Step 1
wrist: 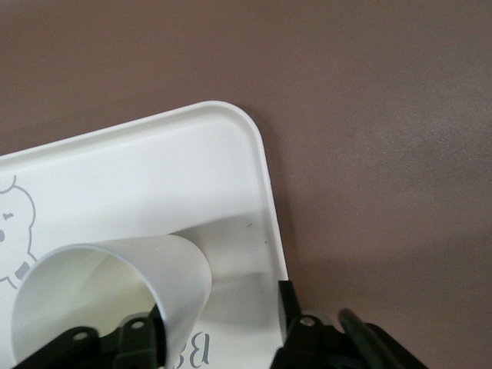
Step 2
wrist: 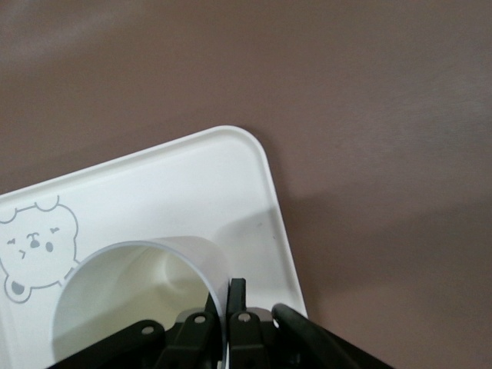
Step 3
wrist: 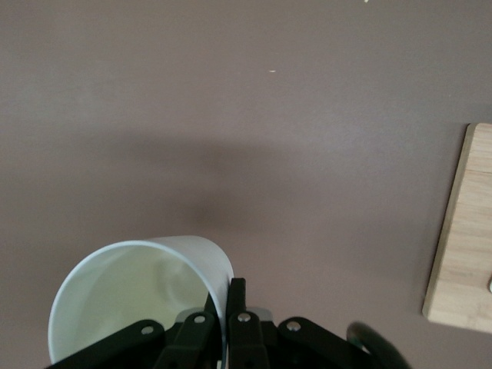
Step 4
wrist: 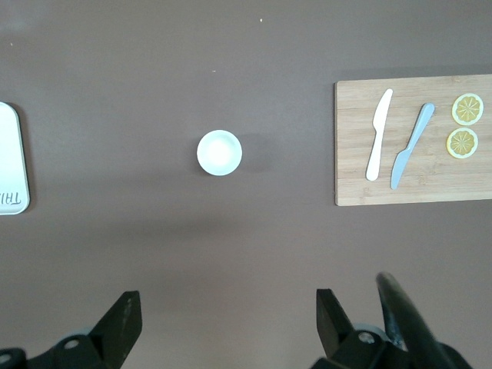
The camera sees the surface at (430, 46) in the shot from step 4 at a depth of 0.549 m.
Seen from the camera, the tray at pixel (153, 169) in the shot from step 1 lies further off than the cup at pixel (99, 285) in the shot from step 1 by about 0.038 m.
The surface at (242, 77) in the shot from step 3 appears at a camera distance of 0.348 m.
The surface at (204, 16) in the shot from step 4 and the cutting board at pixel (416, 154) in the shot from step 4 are 0.475 m apart.
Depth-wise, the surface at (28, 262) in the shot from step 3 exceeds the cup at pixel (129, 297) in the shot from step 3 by 0.240 m.
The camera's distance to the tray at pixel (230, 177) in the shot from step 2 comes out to 0.234 m.
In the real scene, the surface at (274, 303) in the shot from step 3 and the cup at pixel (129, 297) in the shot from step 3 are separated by 0.249 m, point to point.
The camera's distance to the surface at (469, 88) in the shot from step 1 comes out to 0.164 m.
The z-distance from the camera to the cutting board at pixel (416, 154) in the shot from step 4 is 0.568 m.
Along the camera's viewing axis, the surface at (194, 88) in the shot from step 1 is 0.199 m out.
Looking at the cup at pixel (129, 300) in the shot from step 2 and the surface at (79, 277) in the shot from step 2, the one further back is the cup at pixel (129, 300) in the shot from step 2.
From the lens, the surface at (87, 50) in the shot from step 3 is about 0.364 m away.
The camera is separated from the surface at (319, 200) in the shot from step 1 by 0.182 m.
